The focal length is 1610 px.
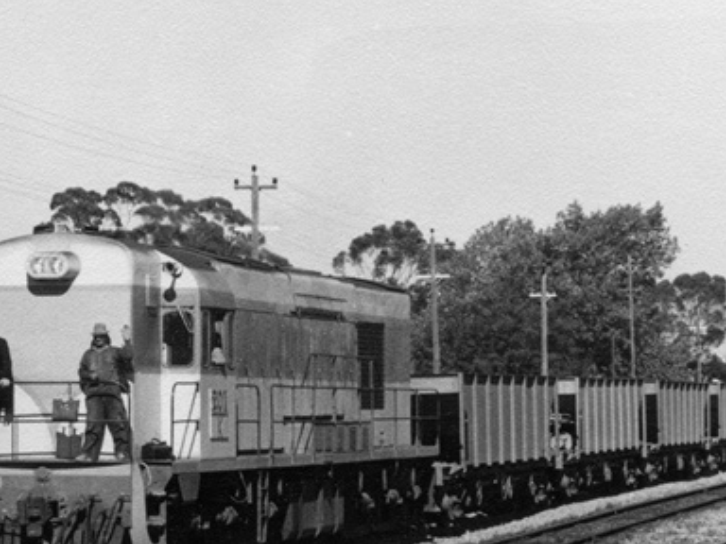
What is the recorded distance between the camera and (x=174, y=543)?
17262 millimetres

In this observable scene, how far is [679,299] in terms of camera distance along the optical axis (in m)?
69.2

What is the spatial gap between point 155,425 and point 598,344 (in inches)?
1721

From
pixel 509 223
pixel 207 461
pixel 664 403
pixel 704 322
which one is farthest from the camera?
pixel 704 322

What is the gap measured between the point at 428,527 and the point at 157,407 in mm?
9423

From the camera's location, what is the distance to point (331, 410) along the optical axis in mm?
21252

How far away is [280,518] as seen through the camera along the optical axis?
1981cm

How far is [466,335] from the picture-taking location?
5662 cm

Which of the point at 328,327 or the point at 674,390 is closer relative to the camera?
the point at 328,327

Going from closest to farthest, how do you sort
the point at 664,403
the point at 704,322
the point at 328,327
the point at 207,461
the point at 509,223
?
the point at 207,461 < the point at 328,327 < the point at 664,403 < the point at 509,223 < the point at 704,322

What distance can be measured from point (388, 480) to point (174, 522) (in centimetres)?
681

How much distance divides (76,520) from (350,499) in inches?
263

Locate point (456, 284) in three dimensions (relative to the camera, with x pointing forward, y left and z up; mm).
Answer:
(57082, -3324, -439)

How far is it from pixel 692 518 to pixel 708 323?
47.0m

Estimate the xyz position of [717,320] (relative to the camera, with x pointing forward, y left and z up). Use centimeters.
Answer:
(7069, -1560, -212)

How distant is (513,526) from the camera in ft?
87.0

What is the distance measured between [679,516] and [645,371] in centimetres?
3532

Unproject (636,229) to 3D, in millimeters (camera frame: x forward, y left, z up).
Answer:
(47231, -8020, 1246)

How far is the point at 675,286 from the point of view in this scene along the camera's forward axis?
229 feet

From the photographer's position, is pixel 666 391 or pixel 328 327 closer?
pixel 328 327

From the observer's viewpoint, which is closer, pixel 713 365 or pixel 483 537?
pixel 483 537

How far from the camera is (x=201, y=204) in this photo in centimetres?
3699

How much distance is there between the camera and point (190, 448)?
17.3m
